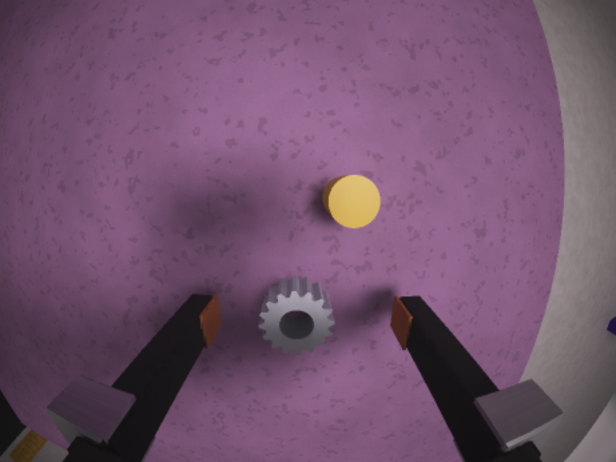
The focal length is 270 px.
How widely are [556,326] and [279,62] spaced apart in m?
1.74

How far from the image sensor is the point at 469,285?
0.14m

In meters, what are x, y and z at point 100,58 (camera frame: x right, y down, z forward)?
(-0.126, -0.105, 0.103)

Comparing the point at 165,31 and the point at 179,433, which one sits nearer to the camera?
the point at 165,31

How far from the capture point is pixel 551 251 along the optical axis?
140 mm

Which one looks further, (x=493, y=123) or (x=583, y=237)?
(x=583, y=237)

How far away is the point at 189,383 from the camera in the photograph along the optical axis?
14.5cm

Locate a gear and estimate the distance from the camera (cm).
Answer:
(293,327), 12.8 cm

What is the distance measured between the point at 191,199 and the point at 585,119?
1.71m

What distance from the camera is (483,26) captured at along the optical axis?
10.9 centimetres

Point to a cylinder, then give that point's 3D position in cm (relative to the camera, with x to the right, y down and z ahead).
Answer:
(352, 200), at (1.7, -1.2, 10.4)

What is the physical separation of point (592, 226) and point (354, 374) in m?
1.68

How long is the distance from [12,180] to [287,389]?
257 millimetres

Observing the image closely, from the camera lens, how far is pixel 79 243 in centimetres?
12.4

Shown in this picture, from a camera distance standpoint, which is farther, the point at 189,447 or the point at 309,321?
the point at 189,447

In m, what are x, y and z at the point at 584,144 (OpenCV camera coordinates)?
(1.394, -0.420, 0.774)

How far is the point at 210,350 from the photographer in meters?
0.14

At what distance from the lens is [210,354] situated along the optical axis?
14.1cm

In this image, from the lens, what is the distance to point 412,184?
12.7 cm
